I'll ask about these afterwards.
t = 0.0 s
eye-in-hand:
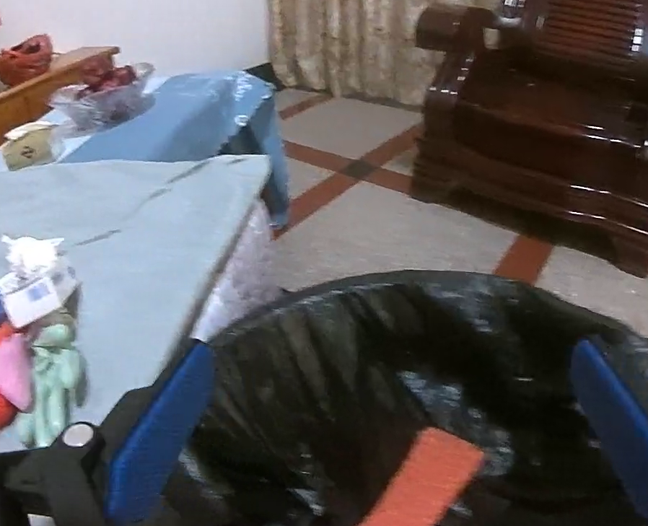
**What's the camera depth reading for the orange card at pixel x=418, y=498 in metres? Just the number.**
0.31

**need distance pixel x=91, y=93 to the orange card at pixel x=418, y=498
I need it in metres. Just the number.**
0.97

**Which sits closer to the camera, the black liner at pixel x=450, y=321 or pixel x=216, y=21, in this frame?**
black liner at pixel x=450, y=321

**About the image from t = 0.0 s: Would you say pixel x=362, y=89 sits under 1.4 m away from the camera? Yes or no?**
No.

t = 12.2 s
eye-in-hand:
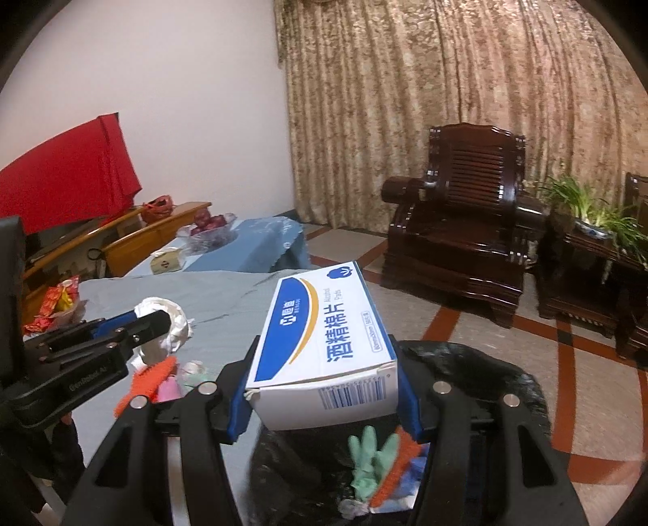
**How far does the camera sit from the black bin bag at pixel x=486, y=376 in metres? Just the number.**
0.27

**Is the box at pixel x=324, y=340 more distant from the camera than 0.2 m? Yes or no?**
No.

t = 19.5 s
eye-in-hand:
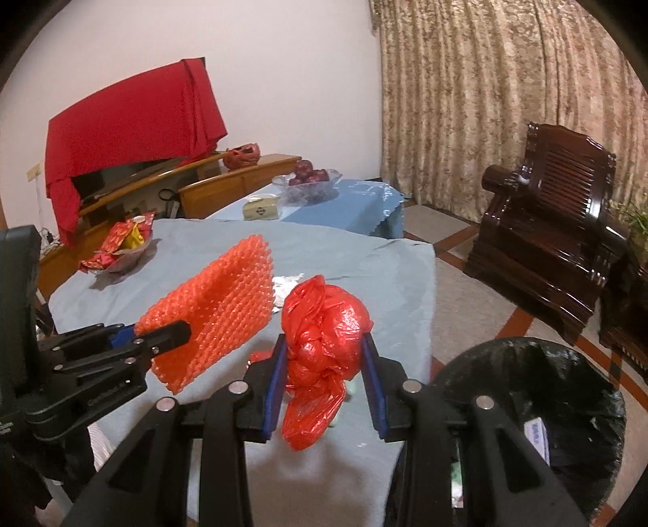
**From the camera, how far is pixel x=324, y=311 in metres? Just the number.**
0.13

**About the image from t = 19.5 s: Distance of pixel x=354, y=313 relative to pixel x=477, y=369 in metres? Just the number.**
0.26

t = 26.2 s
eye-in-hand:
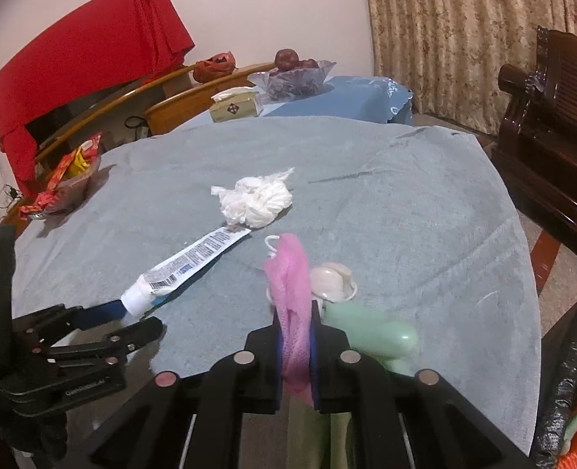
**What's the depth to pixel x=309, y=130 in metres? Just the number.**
0.41

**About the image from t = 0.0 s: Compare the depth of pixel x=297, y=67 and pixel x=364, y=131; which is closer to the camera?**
pixel x=364, y=131

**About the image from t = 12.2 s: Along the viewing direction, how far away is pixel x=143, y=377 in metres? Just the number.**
0.32

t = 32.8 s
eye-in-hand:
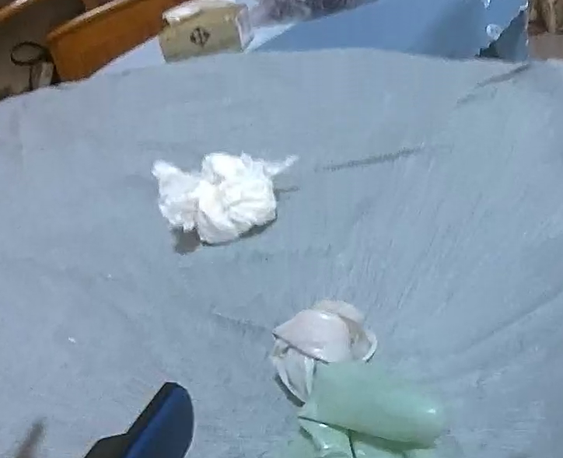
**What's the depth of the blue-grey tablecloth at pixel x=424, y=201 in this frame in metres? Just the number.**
0.27

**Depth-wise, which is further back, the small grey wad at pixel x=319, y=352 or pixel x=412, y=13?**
pixel x=412, y=13

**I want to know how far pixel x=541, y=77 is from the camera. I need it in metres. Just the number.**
0.35

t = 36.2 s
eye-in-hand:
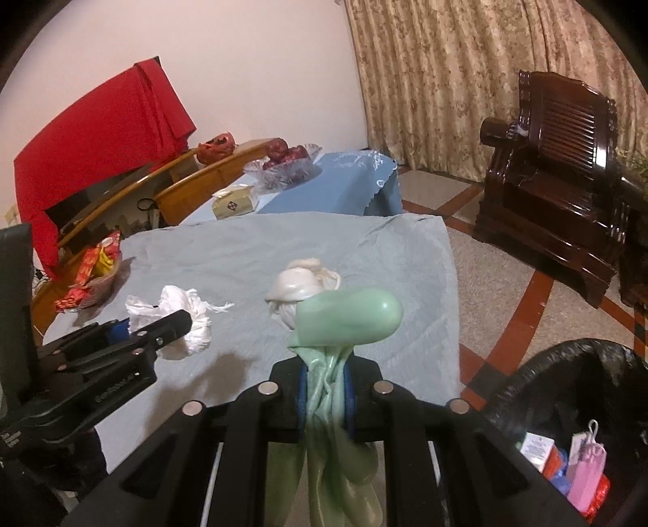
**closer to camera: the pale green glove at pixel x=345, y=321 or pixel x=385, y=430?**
pixel x=385, y=430

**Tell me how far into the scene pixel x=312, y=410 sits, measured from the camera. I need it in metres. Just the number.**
0.09

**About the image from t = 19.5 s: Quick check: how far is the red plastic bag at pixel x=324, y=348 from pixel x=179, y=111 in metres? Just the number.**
1.59

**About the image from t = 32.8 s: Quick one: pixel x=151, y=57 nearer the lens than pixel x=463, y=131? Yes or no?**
No.

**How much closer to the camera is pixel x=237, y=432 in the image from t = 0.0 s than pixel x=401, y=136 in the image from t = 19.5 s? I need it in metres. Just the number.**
1.82

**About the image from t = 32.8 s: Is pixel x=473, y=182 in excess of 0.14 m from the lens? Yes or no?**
Yes.

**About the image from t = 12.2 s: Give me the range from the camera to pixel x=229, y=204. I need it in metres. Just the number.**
2.10

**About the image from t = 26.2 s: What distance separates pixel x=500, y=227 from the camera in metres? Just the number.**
0.16

